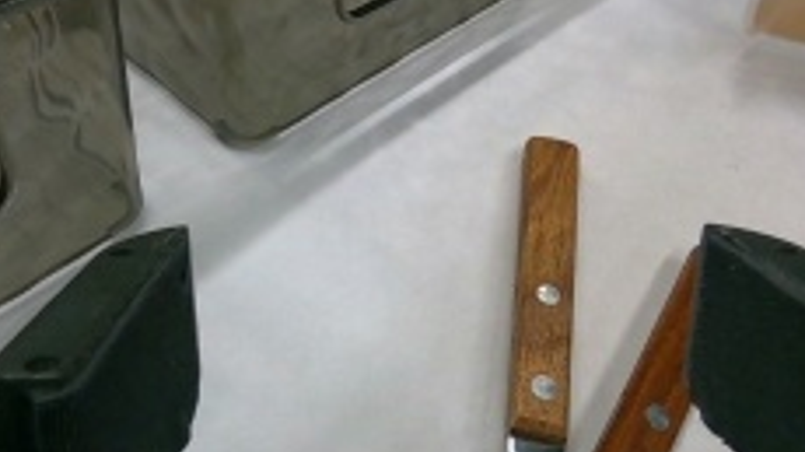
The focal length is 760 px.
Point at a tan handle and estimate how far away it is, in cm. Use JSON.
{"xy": [799, 15], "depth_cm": 26.4}
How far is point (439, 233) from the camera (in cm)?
21.2
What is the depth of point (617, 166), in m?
0.240
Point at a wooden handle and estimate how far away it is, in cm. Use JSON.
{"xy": [551, 159], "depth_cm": 22.3}
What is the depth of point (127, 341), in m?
0.076
